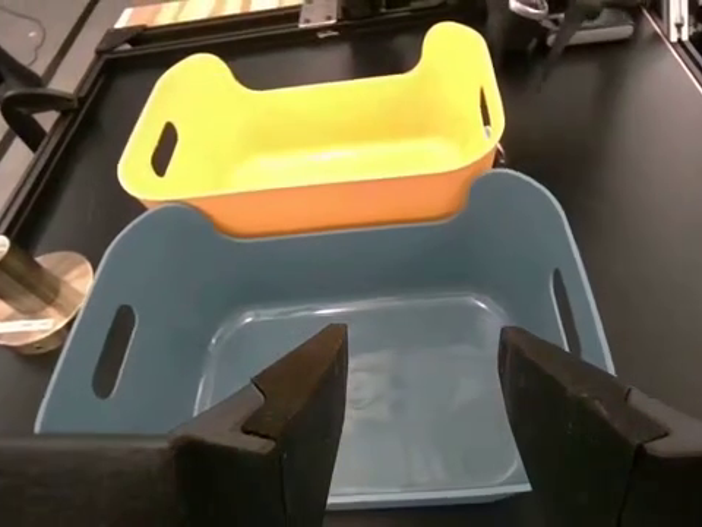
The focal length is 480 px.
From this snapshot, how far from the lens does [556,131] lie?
0.503 m

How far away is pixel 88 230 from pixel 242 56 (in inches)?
13.08

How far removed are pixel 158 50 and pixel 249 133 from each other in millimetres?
353

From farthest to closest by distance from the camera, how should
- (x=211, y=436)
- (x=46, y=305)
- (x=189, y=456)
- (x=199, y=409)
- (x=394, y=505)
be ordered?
(x=46, y=305)
(x=199, y=409)
(x=394, y=505)
(x=211, y=436)
(x=189, y=456)

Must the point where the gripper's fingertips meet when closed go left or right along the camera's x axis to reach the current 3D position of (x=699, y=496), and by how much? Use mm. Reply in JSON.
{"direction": "right", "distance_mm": 18}

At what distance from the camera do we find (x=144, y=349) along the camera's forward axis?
31.8 centimetres

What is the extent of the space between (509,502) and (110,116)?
639 mm

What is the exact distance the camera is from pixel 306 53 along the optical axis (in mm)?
658

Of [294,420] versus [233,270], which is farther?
[233,270]

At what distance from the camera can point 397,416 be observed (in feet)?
1.095

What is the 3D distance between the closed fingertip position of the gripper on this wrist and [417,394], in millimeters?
246

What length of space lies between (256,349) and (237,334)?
0.023 m

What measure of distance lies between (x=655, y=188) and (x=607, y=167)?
4.9 centimetres

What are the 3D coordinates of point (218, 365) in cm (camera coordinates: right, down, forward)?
(-10.4, 8.0, 37.9)

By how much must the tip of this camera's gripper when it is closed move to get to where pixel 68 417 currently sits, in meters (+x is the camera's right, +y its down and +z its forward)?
(-0.165, 0.061, 0.147)

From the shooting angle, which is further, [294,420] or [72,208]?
[72,208]

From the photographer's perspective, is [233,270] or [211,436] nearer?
[211,436]

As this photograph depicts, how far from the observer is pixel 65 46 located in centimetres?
270.4

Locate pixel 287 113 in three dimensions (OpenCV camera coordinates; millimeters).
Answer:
(-60, -143, 458)

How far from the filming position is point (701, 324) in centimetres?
34.9

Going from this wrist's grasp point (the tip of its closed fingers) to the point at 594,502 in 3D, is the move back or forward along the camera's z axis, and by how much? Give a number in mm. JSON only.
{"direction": "back", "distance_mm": 44}

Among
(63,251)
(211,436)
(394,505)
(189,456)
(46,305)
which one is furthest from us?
(63,251)

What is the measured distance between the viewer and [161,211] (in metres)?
0.322

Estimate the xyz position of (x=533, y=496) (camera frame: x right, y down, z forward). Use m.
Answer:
(0.115, 0.148, 0.289)

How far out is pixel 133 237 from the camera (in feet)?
1.032

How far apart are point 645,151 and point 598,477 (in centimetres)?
50.8

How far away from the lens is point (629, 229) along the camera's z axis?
1.355ft
